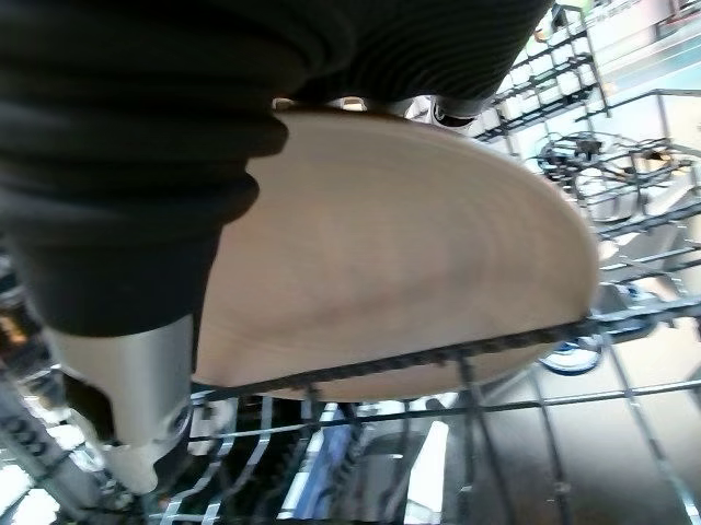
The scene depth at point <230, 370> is 23.4 cm.
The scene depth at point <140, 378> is 7.0 cm.
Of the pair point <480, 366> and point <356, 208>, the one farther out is point <480, 366>.
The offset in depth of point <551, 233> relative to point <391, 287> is -4.8 cm.
